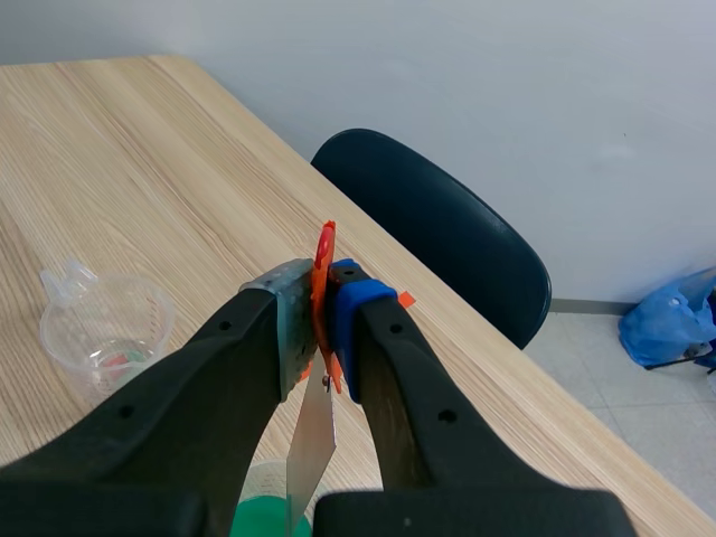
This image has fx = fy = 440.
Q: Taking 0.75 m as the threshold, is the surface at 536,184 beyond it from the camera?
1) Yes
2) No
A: 1
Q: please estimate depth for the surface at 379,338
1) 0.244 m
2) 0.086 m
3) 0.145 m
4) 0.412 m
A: 2
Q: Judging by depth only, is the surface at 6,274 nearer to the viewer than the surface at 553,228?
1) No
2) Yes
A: 2
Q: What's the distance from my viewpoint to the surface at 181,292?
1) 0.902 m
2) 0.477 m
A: 2
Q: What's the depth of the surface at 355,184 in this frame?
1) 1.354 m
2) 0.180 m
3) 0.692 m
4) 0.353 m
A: 3
